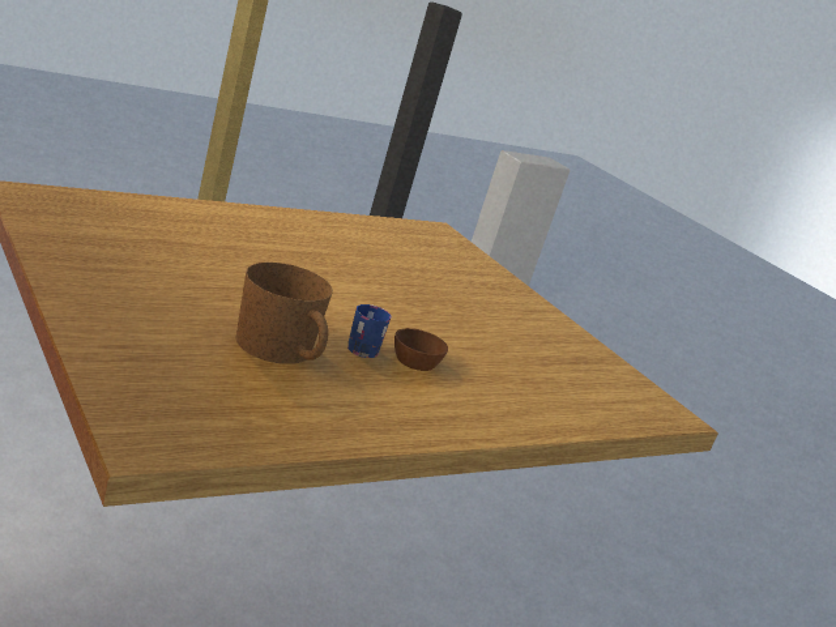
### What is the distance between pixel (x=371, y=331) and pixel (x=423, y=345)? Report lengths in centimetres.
9

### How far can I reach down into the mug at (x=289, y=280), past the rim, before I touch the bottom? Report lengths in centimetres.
7

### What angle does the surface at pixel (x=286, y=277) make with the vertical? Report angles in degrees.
3

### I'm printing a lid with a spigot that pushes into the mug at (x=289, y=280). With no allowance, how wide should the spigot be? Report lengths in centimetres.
9

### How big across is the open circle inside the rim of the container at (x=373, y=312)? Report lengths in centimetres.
4

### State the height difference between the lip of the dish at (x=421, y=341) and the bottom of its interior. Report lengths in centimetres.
2

